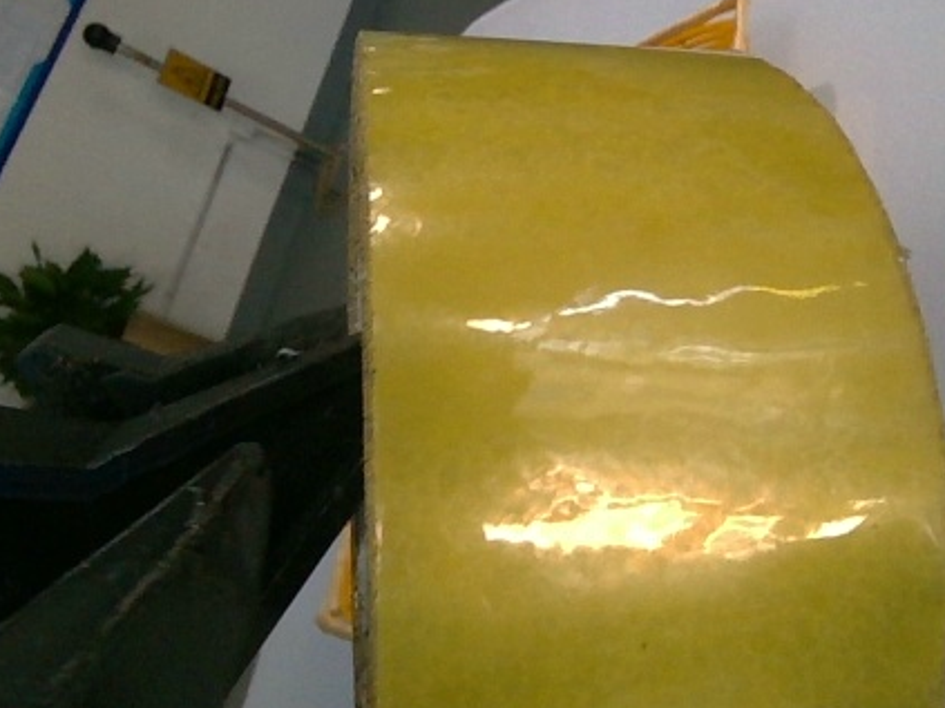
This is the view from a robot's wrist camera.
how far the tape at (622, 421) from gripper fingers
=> 0.021 metres
